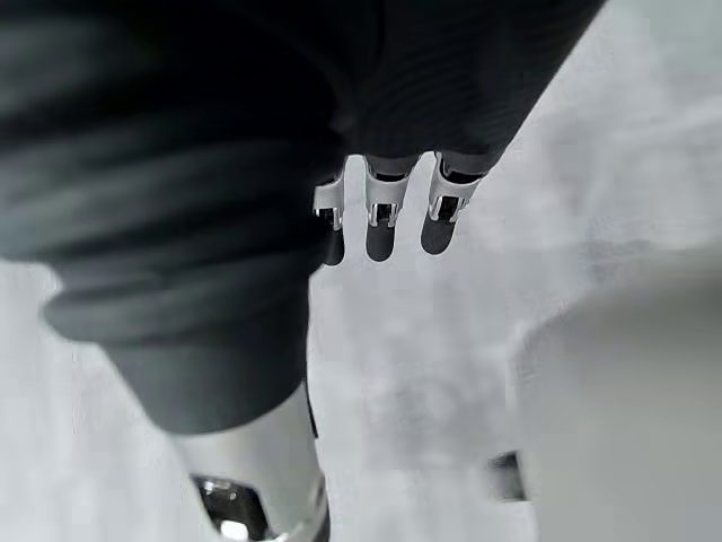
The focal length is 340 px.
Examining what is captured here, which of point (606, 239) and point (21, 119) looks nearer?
point (21, 119)

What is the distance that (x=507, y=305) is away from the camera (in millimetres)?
543

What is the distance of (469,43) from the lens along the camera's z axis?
63 millimetres

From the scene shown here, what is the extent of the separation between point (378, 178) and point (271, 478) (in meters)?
0.12

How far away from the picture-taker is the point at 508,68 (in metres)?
0.07

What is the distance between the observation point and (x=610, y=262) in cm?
49.4

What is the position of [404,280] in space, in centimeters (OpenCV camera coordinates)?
(9.3, -0.7, 60.4)

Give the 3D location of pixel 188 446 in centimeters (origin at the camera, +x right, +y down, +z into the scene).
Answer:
(-3.1, 3.1, 6.5)

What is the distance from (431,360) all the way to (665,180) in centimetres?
42.4

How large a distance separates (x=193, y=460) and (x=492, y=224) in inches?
22.22

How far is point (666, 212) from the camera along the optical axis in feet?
1.54

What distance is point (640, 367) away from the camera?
182 millimetres

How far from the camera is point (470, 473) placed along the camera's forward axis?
0.56 metres

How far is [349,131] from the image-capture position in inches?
2.80

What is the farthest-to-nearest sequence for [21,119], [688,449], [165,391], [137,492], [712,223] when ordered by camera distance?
[137,492] → [712,223] → [688,449] → [165,391] → [21,119]

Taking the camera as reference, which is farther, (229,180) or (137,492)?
(137,492)

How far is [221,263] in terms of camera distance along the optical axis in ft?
0.17

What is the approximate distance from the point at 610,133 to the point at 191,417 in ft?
2.11

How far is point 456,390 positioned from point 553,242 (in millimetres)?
279

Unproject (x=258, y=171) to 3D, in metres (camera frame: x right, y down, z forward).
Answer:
(-0.013, -0.016, 0.047)

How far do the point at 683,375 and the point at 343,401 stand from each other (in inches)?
21.19

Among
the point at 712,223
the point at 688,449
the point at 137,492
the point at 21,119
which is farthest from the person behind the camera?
the point at 137,492

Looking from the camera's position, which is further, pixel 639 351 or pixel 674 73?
pixel 674 73
